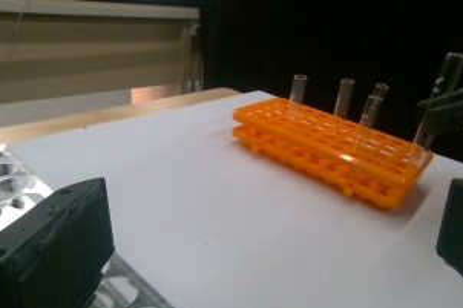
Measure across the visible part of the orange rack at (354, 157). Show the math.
True span ≈ 23.9 cm
Opposite edges: (233, 113), (415, 183)
Span in the image = √((415 − 233)² + (183 − 113)²) = 195 px
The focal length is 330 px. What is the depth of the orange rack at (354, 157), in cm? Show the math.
Distance from the camera = focal length × true span ÷ span in the image = 330 × 23.9 ÷ 195 = 40.4 cm
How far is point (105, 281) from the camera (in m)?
0.158
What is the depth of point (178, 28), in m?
1.776
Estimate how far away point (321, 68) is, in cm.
127.1
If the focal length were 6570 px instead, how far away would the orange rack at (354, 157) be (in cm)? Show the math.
Distance from the camera = focal length × true span ÷ span in the image = 6570 × 23.9 ÷ 195 = 805.2 cm
